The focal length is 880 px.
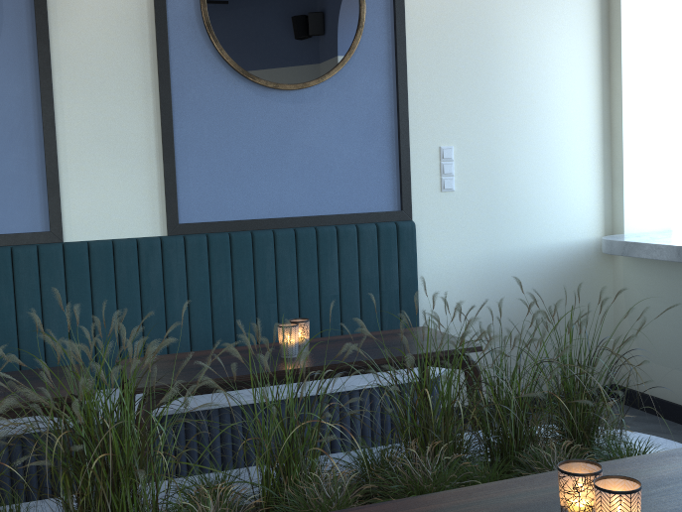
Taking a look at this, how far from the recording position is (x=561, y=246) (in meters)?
5.06

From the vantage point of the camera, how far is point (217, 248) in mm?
4274

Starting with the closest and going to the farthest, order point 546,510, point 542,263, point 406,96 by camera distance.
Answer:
1. point 546,510
2. point 406,96
3. point 542,263

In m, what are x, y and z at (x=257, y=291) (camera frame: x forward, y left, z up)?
(4.36, 0.41, -0.17)

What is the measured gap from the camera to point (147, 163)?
4.20m

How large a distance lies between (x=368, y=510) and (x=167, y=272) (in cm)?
266

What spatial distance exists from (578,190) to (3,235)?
311 cm

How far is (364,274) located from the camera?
456cm

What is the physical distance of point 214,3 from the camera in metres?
4.25

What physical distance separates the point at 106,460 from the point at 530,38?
141 inches

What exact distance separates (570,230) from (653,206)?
1.73ft

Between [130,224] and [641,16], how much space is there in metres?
3.09

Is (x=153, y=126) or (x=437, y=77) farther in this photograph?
(x=437, y=77)

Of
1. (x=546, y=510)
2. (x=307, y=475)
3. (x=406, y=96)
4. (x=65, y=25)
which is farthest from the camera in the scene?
(x=406, y=96)

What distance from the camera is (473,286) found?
16.0 feet

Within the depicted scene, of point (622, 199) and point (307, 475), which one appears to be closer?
point (307, 475)

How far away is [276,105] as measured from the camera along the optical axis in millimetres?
4408

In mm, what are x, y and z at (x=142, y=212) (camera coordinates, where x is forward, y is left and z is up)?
(4213, 951, 207)

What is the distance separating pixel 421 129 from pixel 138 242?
1.61 metres

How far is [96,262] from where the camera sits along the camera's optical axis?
4080mm

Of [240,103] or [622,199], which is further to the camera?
[622,199]

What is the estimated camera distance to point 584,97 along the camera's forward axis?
504cm

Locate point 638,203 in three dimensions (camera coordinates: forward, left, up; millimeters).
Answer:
(5099, -1724, 302)
